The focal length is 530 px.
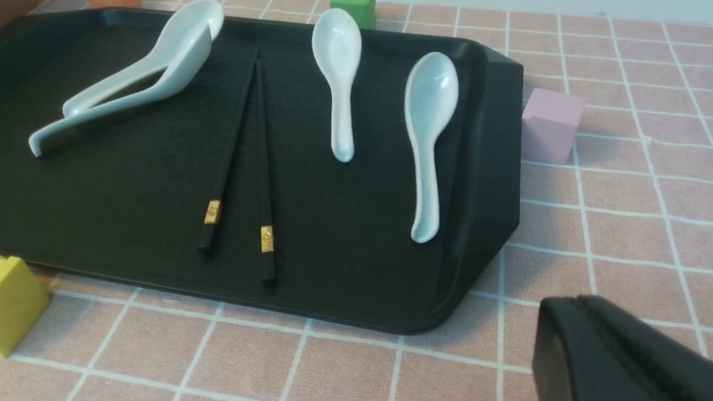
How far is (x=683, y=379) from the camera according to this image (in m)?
0.080

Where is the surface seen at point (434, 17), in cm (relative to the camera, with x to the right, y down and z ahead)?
(7.8, -18.4, 53.4)

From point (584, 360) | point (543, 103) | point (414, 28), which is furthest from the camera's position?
point (414, 28)

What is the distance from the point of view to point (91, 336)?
0.271m

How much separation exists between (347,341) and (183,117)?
0.231m

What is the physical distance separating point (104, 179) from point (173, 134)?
0.060 meters

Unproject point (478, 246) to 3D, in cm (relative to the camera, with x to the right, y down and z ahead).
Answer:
(6.5, 2.4, 28.0)

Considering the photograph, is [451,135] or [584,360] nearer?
[584,360]

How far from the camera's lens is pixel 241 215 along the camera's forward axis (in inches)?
12.82

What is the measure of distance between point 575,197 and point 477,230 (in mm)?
98

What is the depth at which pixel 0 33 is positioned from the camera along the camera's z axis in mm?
449

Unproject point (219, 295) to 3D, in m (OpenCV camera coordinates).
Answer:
(-0.073, 0.050, 0.278)

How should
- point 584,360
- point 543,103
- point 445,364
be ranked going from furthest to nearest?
point 543,103
point 445,364
point 584,360

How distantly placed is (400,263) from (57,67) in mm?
356

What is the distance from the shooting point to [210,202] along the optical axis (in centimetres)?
33.0

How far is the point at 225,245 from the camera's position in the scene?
12.15 inches

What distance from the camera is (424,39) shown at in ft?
1.498

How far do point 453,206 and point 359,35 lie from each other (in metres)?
0.176

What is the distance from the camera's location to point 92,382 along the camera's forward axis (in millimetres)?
252

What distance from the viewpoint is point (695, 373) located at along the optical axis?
3.20 inches

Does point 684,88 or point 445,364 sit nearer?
point 445,364

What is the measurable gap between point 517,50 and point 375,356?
13.37 inches

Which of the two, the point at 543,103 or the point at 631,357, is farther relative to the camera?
the point at 543,103
